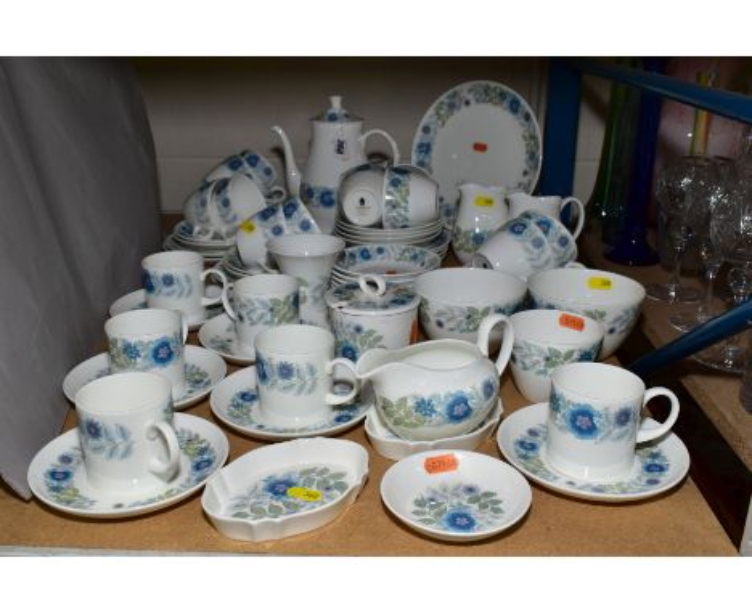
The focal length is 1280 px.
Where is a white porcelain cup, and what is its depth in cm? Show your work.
Position in the image: (600, 419)
Endpoints: (553, 466), (640, 379)
Span in pixels = sqrt((640 - 553)^2 + (466 - 379)^2) = 123 px
Actual span ≈ 10.0 cm
Distance from the camera = focal length * actual span / span in pixels = 1280 * 10.0 / 123 = 104.1 cm
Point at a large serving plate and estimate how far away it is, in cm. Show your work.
Position in the image: (478, 140)
Endpoints: (412, 156), (539, 127)
Span in pixels = sqrt((539 - 412)^2 + (156 - 127)^2) = 130 px
Actual span ≈ 16.3 cm
Distance from the camera = focal length * actual span / span in pixels = 1280 * 16.3 / 130 = 160.5 cm
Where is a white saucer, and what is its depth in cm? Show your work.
Position in the image: (89, 501)
Endpoints: (31, 488), (225, 456)
Span in pixels = sqrt((225 - 31)^2 + (488 - 456)^2) = 197 px
Actual span ≈ 16.3 cm
Distance from the camera = focal length * actual span / span in pixels = 1280 * 16.3 / 197 = 105.9 cm
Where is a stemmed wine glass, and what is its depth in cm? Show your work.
Position in the image: (683, 215)
Endpoints: (670, 302), (694, 156)
Span in pixels = sqrt((694 - 670)^2 + (302 - 156)^2) = 148 px
Actual span ≈ 15.9 cm
Distance from the camera = focal length * actual span / span in pixels = 1280 * 15.9 / 148 = 137.5 cm
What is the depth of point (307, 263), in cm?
126.8
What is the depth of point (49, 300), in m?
1.16
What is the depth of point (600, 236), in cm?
159.5
